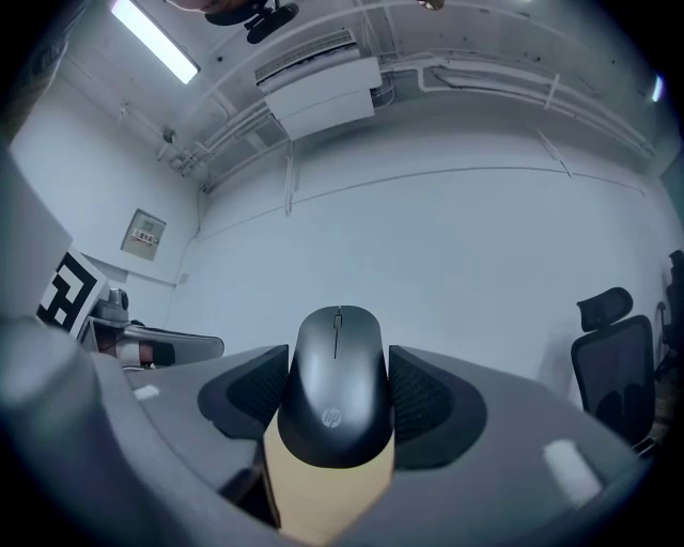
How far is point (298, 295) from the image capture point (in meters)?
1.065

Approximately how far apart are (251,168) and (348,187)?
5.410ft

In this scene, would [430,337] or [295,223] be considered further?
[295,223]

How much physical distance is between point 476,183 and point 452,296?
2.829ft

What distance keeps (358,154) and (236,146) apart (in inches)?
64.41

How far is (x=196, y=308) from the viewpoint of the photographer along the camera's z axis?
4.924 ft

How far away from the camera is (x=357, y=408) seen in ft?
0.219

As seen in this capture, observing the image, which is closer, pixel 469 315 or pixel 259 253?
pixel 469 315

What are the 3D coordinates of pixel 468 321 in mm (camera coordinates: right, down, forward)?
(668, 267, 689)

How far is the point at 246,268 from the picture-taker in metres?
1.327

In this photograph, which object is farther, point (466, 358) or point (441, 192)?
point (441, 192)

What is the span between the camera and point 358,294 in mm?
930

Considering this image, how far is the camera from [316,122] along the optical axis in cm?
122.8

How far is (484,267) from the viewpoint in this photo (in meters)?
0.731

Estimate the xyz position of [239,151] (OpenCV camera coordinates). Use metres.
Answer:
(-1.326, -1.583, 1.679)

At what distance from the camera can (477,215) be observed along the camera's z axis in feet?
2.698

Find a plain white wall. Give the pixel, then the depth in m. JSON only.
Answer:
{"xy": [460, 234], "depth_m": 0.832}

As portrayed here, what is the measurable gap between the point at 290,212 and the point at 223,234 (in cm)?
96.7
